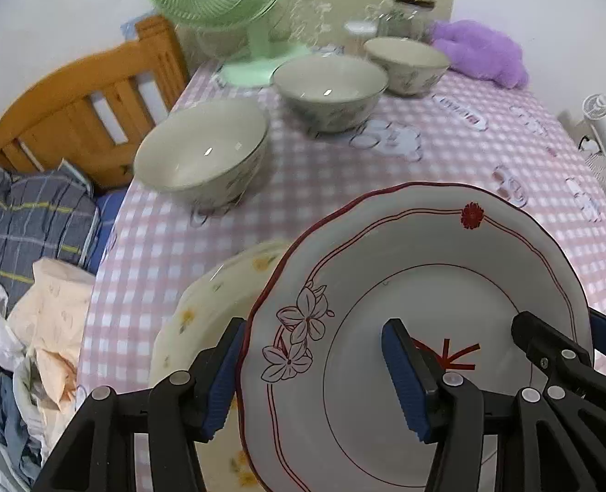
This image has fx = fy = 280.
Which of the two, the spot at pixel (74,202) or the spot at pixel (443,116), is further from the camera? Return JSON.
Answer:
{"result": "spot at pixel (74,202)"}
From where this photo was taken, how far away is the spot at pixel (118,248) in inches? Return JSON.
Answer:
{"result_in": 9.9}
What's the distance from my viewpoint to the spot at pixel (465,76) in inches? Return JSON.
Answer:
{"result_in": 15.7}
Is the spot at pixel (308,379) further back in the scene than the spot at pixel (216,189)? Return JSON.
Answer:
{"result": false}
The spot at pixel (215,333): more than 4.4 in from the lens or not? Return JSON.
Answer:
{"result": true}
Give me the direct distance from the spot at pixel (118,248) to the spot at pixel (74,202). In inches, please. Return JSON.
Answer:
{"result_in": 23.5}
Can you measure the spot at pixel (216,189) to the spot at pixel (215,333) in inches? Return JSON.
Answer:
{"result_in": 4.1}
